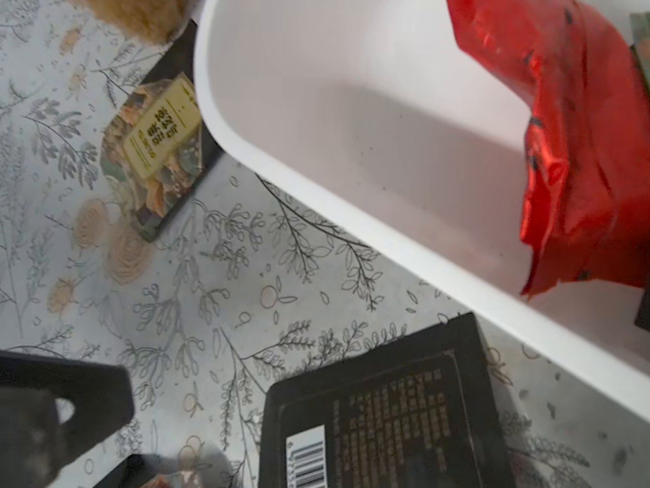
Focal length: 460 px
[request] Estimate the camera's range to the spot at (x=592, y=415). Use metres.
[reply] 0.122
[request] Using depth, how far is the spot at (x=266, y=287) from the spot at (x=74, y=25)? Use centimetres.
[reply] 26.3
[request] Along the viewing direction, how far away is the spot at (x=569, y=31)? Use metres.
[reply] 0.100
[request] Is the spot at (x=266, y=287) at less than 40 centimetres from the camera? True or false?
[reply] True.
